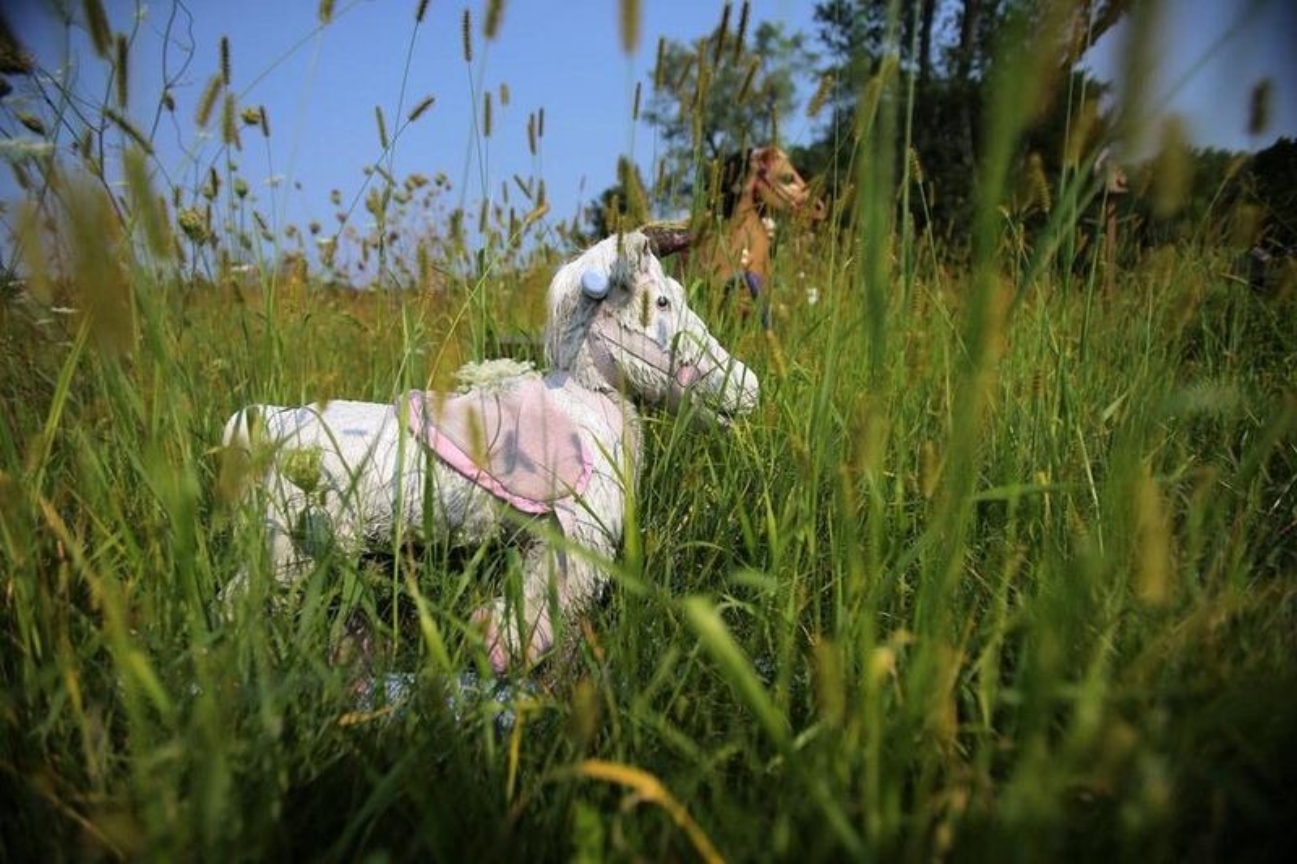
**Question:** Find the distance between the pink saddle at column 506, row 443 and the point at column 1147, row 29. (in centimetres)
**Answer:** ~92.8 cm

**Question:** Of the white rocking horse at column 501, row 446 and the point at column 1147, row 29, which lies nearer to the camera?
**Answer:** The point at column 1147, row 29

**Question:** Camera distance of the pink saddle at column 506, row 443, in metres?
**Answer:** ~1.325 m

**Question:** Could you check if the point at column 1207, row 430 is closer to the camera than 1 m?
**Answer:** No

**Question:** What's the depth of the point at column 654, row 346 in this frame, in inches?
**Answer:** ~57.2 in

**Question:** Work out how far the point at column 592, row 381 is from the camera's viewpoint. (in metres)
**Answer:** ~1.473 m

